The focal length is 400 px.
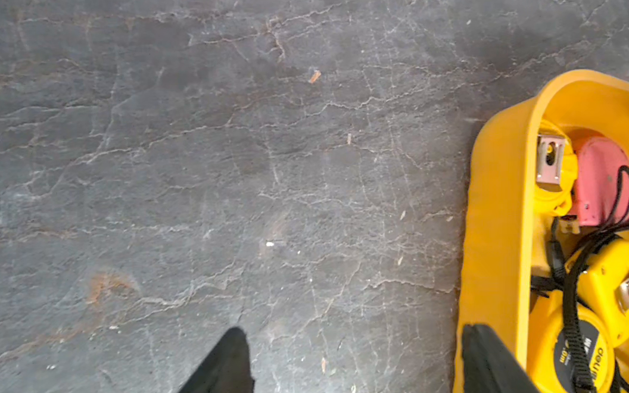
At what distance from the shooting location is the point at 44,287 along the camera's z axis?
0.193 metres

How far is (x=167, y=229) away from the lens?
0.206 metres

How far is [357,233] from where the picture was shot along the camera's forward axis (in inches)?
9.15

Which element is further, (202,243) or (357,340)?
(357,340)

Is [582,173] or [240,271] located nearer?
[240,271]

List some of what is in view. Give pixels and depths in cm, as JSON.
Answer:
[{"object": "pink tape", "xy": [598, 170], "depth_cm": 25.2}]

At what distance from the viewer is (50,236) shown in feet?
0.633

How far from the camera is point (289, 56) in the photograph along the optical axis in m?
0.222

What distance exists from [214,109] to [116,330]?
105 millimetres

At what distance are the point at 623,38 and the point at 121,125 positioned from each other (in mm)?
378

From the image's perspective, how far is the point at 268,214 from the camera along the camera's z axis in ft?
0.718

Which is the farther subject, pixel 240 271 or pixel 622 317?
pixel 622 317

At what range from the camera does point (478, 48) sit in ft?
0.846

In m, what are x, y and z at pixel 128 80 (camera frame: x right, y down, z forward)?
(-0.091, -0.055, 0.200)

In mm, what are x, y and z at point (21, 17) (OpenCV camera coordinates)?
(-135, -79, 188)

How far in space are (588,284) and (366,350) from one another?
0.470 ft

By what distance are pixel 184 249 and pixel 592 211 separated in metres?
0.247

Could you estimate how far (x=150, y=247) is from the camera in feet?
0.668
